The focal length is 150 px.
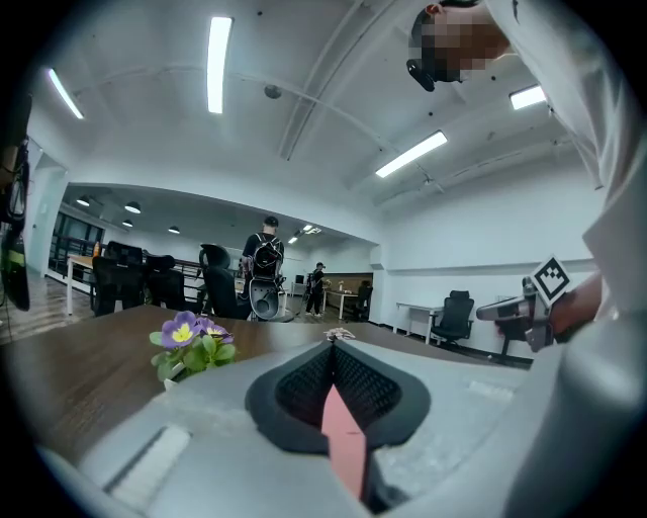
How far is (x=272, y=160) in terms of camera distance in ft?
8.546

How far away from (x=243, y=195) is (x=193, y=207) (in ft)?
10.861

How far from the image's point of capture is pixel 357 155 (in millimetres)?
2518

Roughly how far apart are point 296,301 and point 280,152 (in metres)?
4.616

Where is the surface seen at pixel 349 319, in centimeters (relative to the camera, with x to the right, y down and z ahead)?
(62.0, 156.2, 398.7)

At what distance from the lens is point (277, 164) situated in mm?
2656

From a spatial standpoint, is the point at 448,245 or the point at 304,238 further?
the point at 304,238

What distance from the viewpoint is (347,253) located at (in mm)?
5122

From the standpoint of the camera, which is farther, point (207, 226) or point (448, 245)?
point (207, 226)

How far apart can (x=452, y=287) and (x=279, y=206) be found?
3535 millimetres

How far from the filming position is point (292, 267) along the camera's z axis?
528.7cm

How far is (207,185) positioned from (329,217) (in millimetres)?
2398

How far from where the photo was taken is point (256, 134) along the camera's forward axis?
7.176ft

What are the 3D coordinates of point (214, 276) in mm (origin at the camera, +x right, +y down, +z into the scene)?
(-687, 89, 811)

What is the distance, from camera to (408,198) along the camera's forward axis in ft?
10.085

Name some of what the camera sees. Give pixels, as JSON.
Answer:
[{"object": "mat", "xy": [344, 434]}]

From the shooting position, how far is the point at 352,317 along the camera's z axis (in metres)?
4.204

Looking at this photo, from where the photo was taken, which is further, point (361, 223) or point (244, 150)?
point (361, 223)
